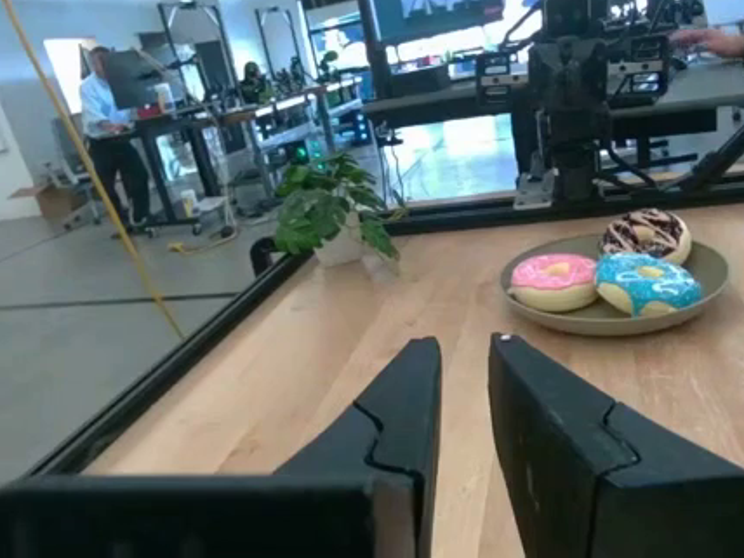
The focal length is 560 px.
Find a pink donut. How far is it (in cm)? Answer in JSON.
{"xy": [553, 277], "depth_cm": 50.0}
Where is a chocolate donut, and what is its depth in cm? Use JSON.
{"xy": [651, 233], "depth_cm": 53.6}
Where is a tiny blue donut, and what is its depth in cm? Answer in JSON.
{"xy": [647, 285], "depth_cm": 44.7}
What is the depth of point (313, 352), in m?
0.523
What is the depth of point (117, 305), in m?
3.050
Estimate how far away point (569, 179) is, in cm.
73.9
